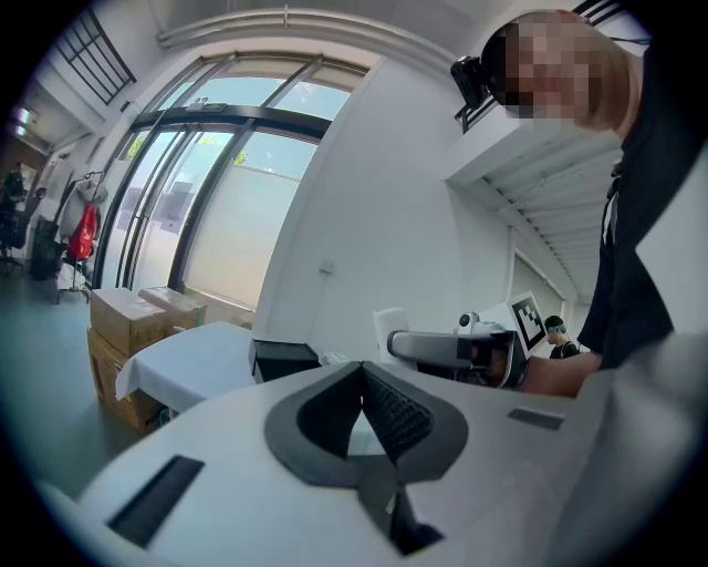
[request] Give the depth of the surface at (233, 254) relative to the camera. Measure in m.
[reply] About 1.303m.
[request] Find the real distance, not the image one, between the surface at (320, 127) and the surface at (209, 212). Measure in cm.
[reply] About 138.3cm.
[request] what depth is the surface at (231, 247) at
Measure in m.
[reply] About 1.297m.
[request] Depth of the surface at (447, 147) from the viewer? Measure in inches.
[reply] About 55.3in.
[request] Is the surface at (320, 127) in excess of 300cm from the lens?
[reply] No.
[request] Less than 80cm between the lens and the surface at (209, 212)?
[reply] No.
